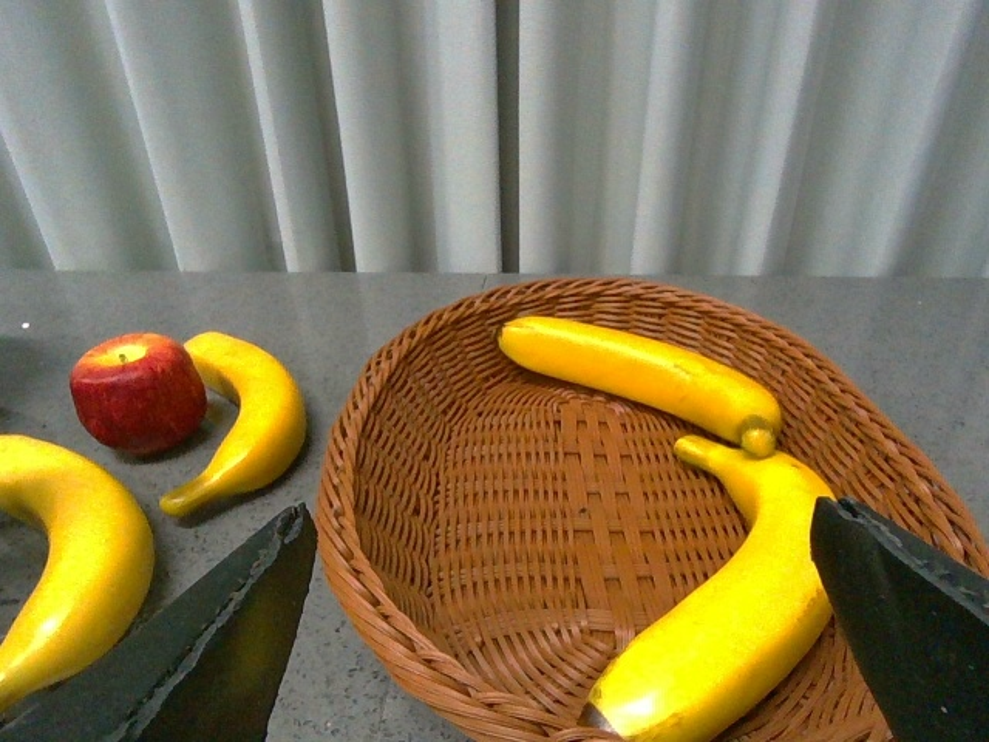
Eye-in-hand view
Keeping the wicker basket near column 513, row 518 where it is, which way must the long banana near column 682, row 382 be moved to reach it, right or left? left
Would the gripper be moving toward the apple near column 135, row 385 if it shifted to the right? nope
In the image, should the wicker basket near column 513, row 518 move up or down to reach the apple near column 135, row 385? up
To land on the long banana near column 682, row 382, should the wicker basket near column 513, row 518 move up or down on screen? up
